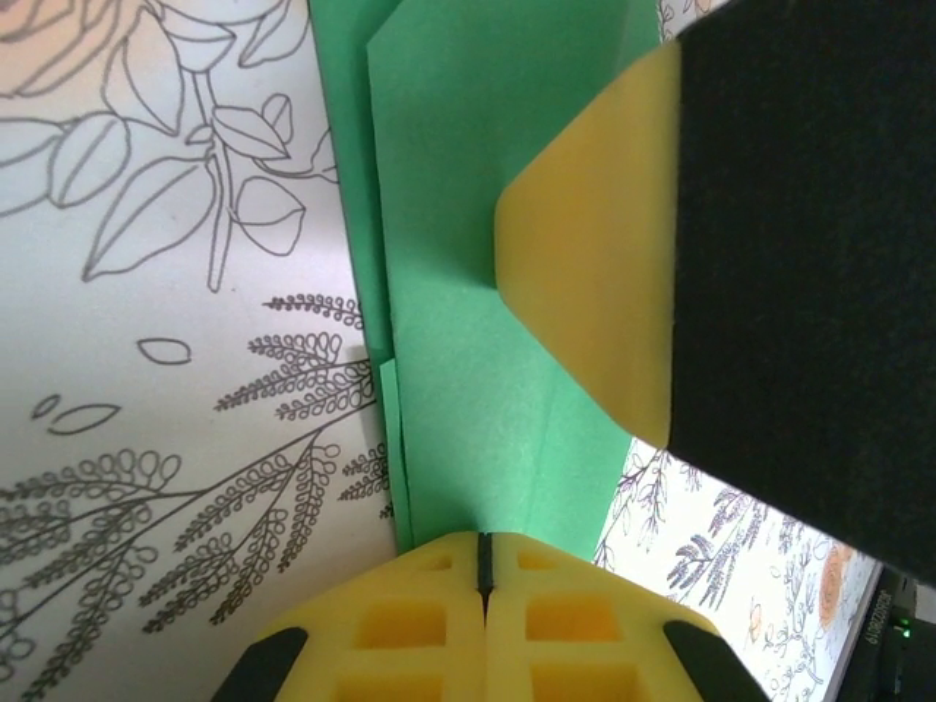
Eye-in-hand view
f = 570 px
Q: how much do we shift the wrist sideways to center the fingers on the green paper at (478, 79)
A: 0.1 cm left.
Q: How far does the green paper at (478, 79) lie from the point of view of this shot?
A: 8.5 cm.
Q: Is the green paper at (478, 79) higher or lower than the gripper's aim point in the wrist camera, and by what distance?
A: 7.1 cm up.
